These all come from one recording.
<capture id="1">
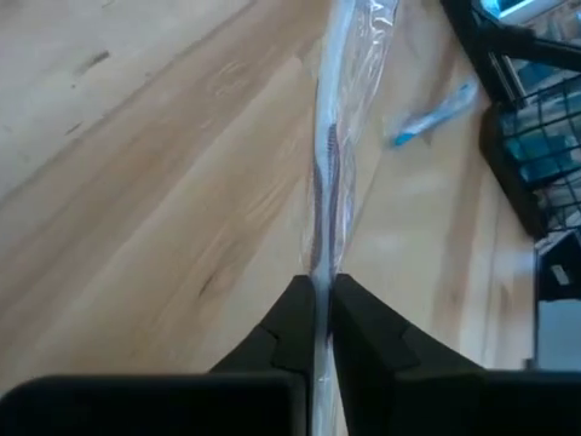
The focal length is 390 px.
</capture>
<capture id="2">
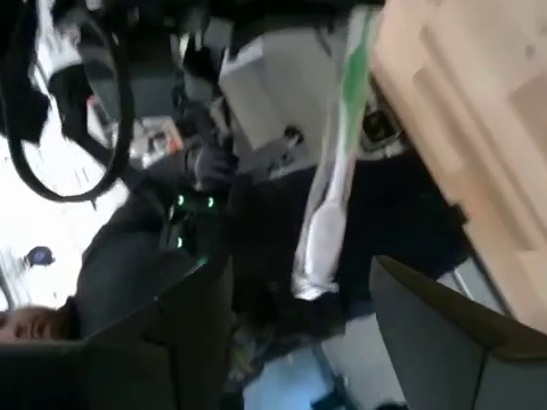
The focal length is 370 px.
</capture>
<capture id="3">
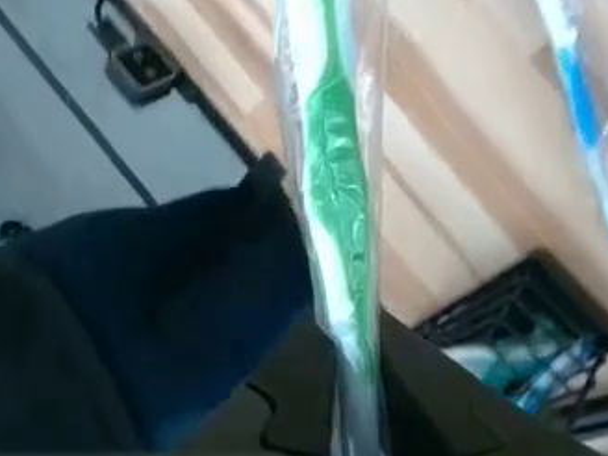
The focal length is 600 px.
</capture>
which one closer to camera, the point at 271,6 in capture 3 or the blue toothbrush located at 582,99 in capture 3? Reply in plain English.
It's the blue toothbrush located at 582,99 in capture 3.
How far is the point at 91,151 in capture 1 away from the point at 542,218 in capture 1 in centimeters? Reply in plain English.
About 49.5 centimetres apart.
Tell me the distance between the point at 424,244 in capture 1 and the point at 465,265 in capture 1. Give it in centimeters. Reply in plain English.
Around 6.8 centimetres.
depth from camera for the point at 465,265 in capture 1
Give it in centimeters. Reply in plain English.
I'd estimate 32.1 centimetres.
